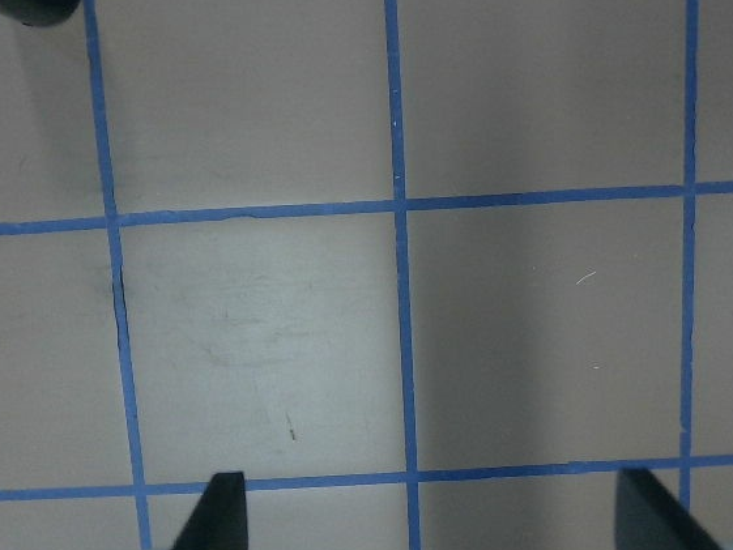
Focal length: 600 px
Checking: how far is pixel (605, 289) from my camera right now?
Answer: Roughly 50.7 centimetres.
From this vantage point, how far off is pixel (47, 50)?
Answer: It's about 49.1 centimetres away.
How far is pixel (605, 289) away from pixel (47, 50)?
Answer: That's roughly 50.0 centimetres.
What's the camera depth reading for pixel (592, 461)?
Answer: Roughly 53.0 centimetres from the viewpoint.
In this picture, how far from the camera is pixel (307, 58)?
Answer: That's 48.6 centimetres.
depth from camera for pixel (323, 123)
Answer: Approximately 49.3 centimetres.
Report the point-to-point distance between pixel (323, 123) and pixel (307, 58).
Answer: Close to 5.3 centimetres.
